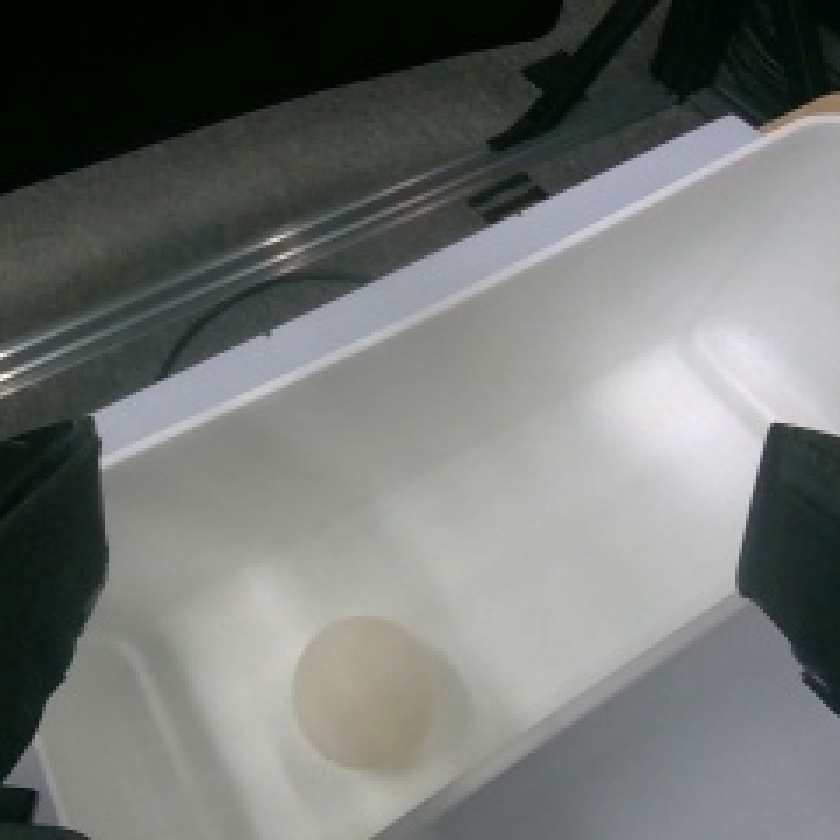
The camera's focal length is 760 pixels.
Query: How wide should I open the fingers to get around the pale round ball at (358, 691) (meters)? No need to be exact.
Result: 0.04
Query: Find the real distance, not the image one, between the tray at (582, 421) and the pale round ball at (358, 691). Measure in meters. No need to be exact.
Result: 0.12
Query: Hey, which is nearer the camera, the pale round ball at (358, 691) or the tray at (582, 421)?
Result: pale round ball
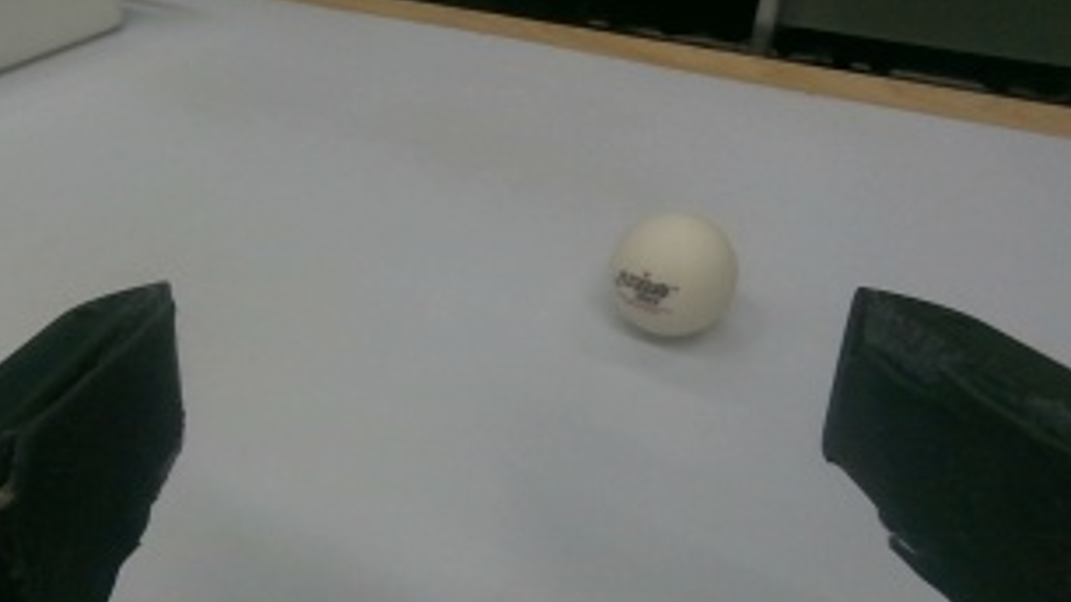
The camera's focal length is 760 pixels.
Query: How wide should I open the fingers to get around the ball at (673, 274) (meters)? No need to be exact.
Result: 0.04
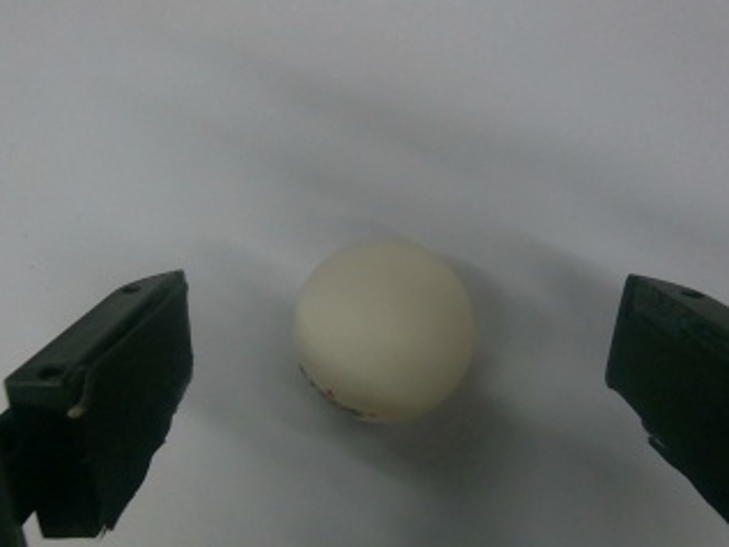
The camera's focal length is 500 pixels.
Query: How wide should I open the fingers to get around the cream-white ball at (385, 329) (meters)? No need to be exact.
Result: 0.04
